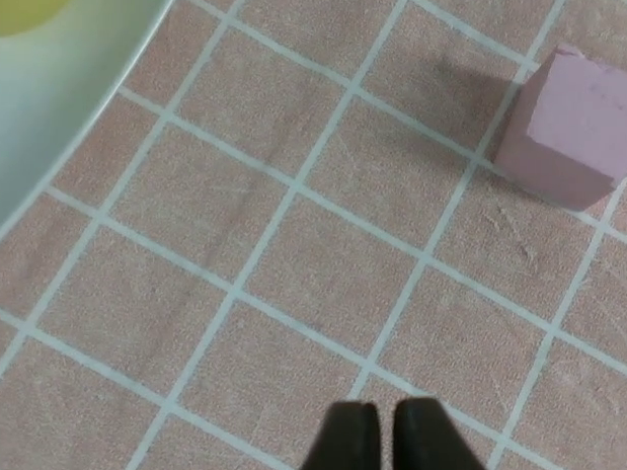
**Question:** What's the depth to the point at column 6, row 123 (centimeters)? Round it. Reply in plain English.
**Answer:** The z-distance from the camera to the point at column 6, row 123 is 30 centimeters.

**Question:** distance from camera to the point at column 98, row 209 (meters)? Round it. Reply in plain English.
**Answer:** From the lens, the point at column 98, row 209 is about 0.30 meters away.

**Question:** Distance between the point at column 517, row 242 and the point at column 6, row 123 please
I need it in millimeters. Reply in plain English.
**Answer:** The distance of the point at column 517, row 242 from the point at column 6, row 123 is about 171 millimeters.

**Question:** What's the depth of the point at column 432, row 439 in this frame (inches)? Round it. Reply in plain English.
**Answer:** Along the camera's viewing axis, the point at column 432, row 439 is 4 inches out.

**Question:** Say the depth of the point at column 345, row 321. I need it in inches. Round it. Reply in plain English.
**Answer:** The point at column 345, row 321 appears at a camera distance of 12 inches.

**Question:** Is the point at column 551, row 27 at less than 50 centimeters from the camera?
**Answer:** Yes.

